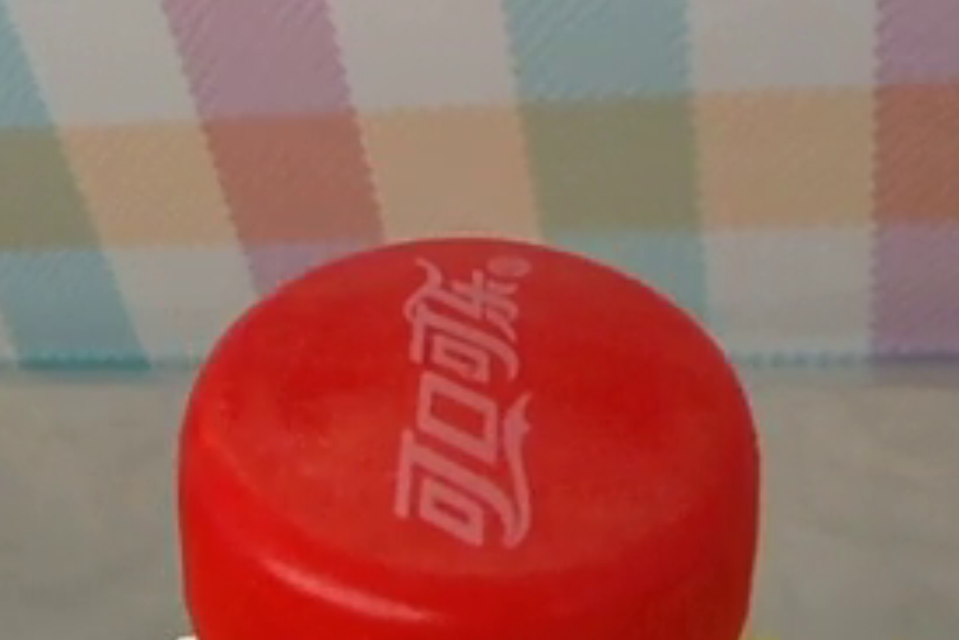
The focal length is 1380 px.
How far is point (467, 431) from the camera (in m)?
0.07
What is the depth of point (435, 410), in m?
0.07
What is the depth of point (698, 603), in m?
0.06
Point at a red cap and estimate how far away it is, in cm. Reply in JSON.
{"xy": [470, 456], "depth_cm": 6.6}
